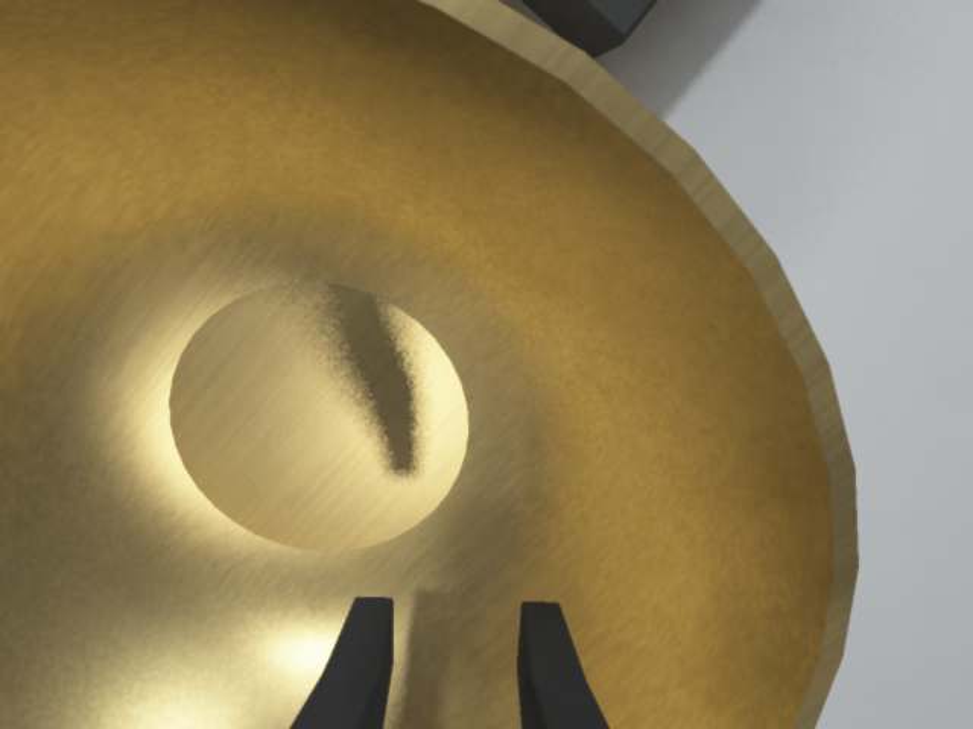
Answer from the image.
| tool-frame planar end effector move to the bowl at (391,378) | left: 1 cm / up: 3 cm |
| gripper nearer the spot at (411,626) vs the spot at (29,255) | the spot at (411,626) |
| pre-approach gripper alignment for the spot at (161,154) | left: 5 cm / up: 8 cm |
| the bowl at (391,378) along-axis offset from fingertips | 4 cm |
